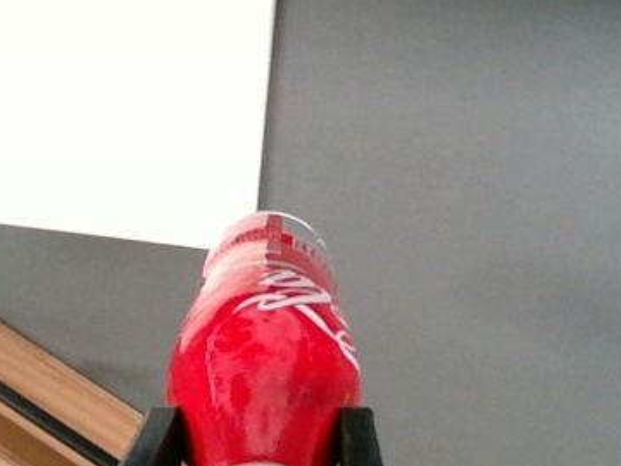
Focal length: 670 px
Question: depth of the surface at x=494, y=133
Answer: around 55.2cm

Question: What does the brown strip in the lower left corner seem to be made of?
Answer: It seems to be made of wood or a wood-look material.

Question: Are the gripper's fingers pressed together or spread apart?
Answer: Spread apart

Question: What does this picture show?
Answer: A red Coca-Cola container with white script sits between dark gripper fingers above a grey surface, with a bright white rectangle and a wooden edge nearby.

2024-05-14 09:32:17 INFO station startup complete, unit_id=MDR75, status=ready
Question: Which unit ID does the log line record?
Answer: The log line records the unit ID MDR75.

